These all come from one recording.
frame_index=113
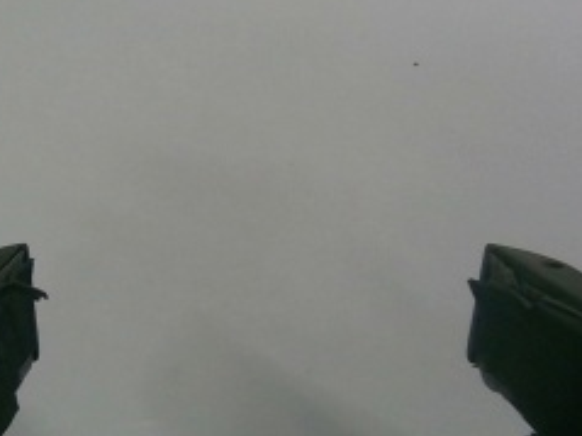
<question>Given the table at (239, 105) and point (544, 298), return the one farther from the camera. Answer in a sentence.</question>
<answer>Between the table at (239, 105) and point (544, 298), the object deeper in the scene is the table at (239, 105).</answer>
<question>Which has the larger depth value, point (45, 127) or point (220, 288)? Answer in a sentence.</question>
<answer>Of the pair point (45, 127) and point (220, 288), the one farther out is point (45, 127).</answer>
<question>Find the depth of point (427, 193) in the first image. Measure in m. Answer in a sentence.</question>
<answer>Point (427, 193) in the first image is at a depth of 0.186 m.</answer>
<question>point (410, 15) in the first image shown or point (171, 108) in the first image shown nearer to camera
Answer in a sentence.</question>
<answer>Between point (410, 15) in the first image shown and point (171, 108) in the first image shown, the one more in the foreground is point (171, 108) in the first image shown.</answer>
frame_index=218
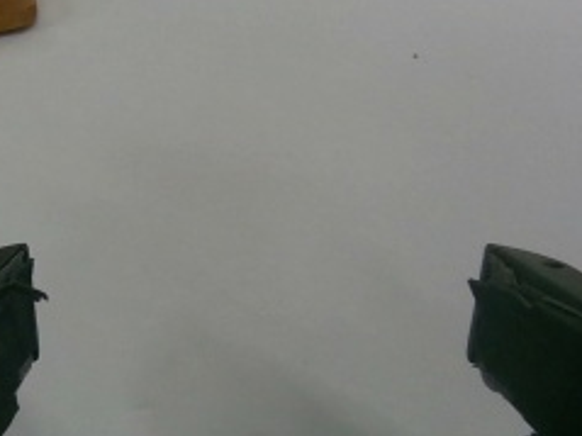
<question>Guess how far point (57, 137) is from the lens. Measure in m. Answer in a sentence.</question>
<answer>The depth of point (57, 137) is 0.167 m.</answer>
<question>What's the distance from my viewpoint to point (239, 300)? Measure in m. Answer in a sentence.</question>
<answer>In this image, the depth of point (239, 300) is roughly 0.146 m.</answer>
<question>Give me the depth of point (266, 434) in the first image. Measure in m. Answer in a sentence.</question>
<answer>Looking through the camera, point (266, 434) in the first image is about 0.129 m away.</answer>
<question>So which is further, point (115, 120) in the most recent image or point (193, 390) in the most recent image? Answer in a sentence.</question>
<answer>Out of point (115, 120) in the most recent image and point (193, 390) in the most recent image, the one further from the camera is point (115, 120) in the most recent image.</answer>
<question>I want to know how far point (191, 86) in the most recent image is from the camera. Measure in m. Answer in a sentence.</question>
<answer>The distance from the camera to point (191, 86) in the most recent image is 0.193 m.</answer>
